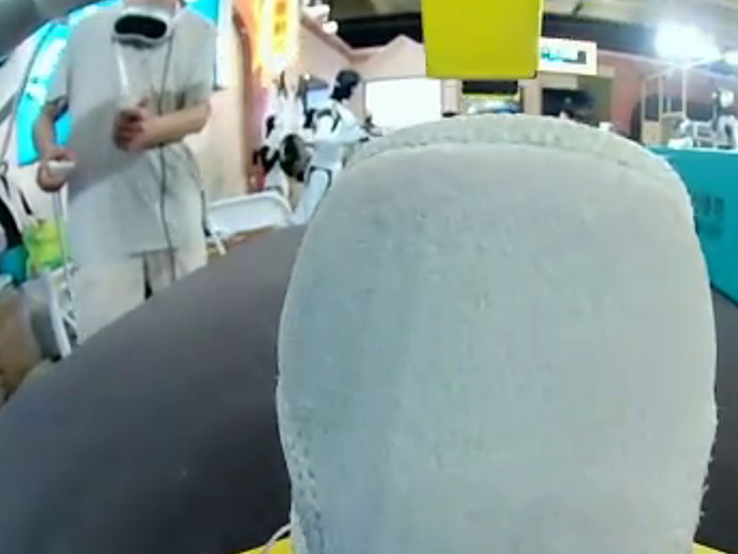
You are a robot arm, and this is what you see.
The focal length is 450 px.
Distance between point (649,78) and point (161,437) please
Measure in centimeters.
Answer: approx. 662.4 centimeters
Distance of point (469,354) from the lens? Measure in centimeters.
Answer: approx. 4.9 centimeters
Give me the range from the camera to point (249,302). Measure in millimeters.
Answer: approx. 436 millimeters
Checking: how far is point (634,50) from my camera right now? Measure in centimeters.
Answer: approx. 506.0 centimeters
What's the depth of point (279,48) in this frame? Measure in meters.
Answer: approx. 4.430 meters
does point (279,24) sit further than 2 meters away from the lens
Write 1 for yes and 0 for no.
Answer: 1
